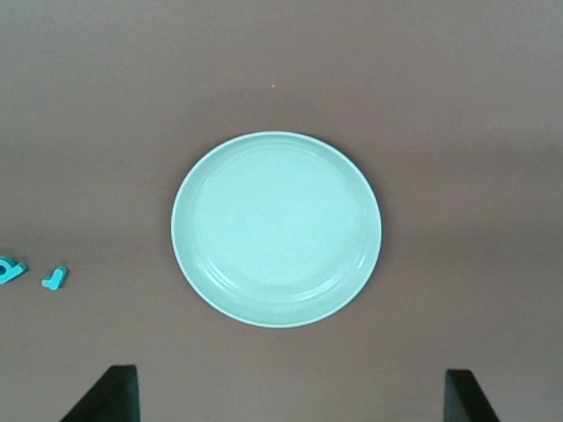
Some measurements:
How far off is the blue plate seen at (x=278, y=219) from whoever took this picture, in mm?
510
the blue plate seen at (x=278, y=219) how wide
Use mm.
197
